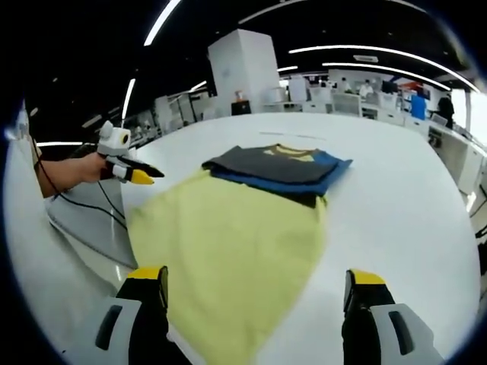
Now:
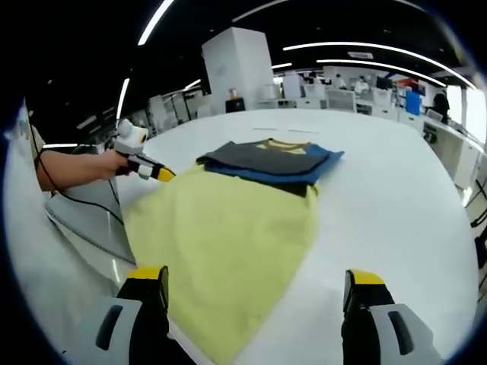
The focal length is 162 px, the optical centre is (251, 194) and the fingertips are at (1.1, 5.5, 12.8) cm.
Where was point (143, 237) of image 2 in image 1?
[146, 244]
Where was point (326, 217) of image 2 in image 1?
[335, 230]
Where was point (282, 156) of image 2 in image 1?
[290, 163]
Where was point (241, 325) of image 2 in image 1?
[246, 338]
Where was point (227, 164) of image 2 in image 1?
[233, 170]
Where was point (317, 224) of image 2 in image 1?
[326, 236]
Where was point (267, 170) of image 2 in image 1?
[275, 178]
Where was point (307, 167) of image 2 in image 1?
[316, 176]
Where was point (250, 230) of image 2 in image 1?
[257, 242]
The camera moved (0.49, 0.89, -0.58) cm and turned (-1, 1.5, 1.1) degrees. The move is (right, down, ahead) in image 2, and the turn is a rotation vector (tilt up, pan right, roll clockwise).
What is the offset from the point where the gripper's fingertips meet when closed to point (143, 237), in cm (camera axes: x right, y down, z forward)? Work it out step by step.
Same point in image 1: (146, 244)
Lens distortion: too large to triangulate
Depth: about 20.9 cm
Right of the camera: about -17.2 cm
Down from the camera: about 6.9 cm
Offset = (right, down, depth) - fingertips = (-17.2, 6.9, 20.9) - (1.1, 5.5, 12.8) = (-18.3, 1.4, 8.1) cm
Between the fingers? no
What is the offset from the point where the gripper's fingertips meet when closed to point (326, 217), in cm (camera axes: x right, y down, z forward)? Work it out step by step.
Same point in image 1: (335, 230)
Lens distortion: too large to triangulate
Depth: about 17.7 cm
Right of the camera: about 8.8 cm
Down from the camera: about 2.8 cm
Offset = (right, down, depth) - fingertips = (8.8, 2.8, 17.7) - (1.1, 5.5, 12.8) = (7.7, -2.7, 4.9) cm
Between the fingers? no
